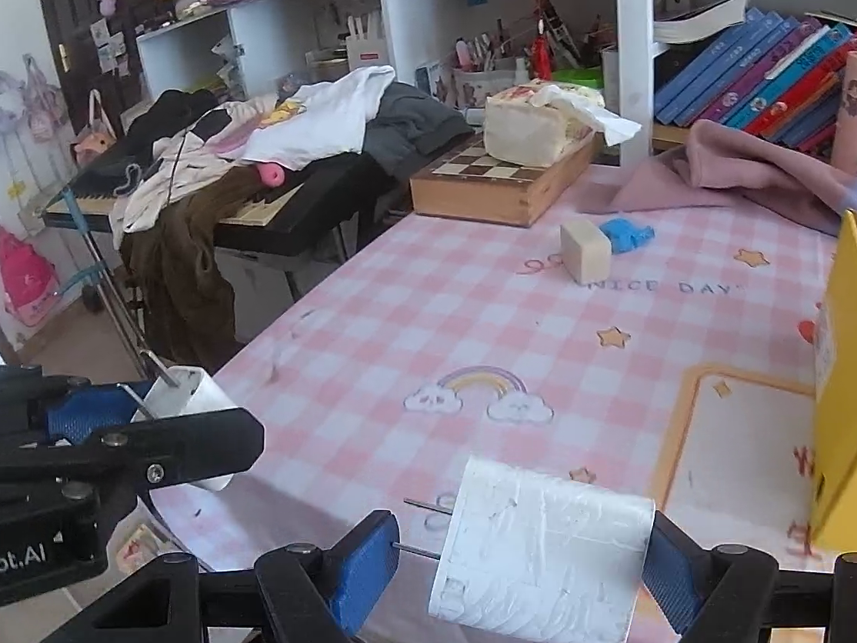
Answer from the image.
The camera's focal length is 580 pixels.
Input: With the least rotation, the arm should get the blue clip off the edge of the image. Should the camera yaw left or right?
Output: Left.
Input: Suppose a robot must pull the wooden block at pixel (x=584, y=250), not push it, so it lines up with the image centre. Which side of the wooden block at pixel (x=584, y=250) should the gripper hold, right or left?
Output: Left.
